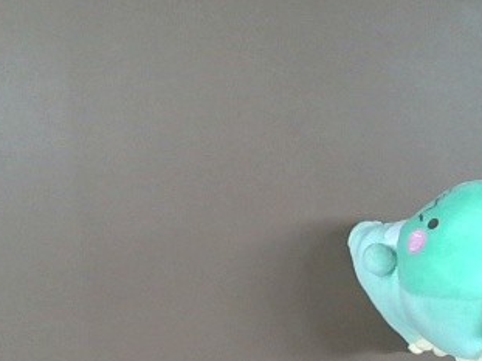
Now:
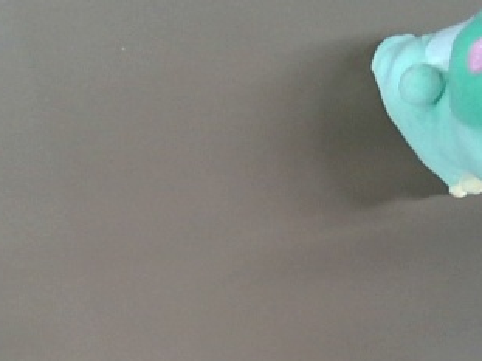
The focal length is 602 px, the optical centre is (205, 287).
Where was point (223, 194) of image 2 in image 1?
[220, 331]
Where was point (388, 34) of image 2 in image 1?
[361, 220]
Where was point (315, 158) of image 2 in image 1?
[298, 310]
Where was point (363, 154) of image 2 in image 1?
[338, 310]
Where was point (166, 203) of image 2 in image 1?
[172, 333]
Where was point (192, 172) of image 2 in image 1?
[196, 310]
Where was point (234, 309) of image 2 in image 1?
out of view
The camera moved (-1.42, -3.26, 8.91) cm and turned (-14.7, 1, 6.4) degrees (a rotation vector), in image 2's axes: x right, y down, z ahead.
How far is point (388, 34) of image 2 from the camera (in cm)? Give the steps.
Match in image 1: (361, 220)
Lens distortion: small
With the camera's turn undone = (361, 220) rotated by (14.7, -1, -6.4) degrees = (342, 38)
Disparity in x = 342 - 388 = -46 px
Pixels from centre = 342 - 205 = 137 px
Depth = (focal length * move right - pixels from centre * move ahead) / disparity = (602 * (-1.42) - 137 * 8.91) / (-46) = (-854.84 - 1220.67) / (-46) = -2075.51 / (-46) = 45.1 cm
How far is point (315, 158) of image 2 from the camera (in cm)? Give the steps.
Match in image 1: (298, 310)
Lens distortion: small
With the camera's turn undone = (298, 310) rotated by (14.7, -1, -6.4) degrees = (283, 144)
Disparity in x = 283 - 315 = -32 px
Pixels from centre = 283 - 205 = 78 px
Depth = (focal length * move right - pixels from centre * move ahead) / disparity = (602 * (-1.42) - 78 * 8.91) / (-32) = (-854.84 - 694.98) / (-32) = -1549.82 / (-32) = 48.4 cm
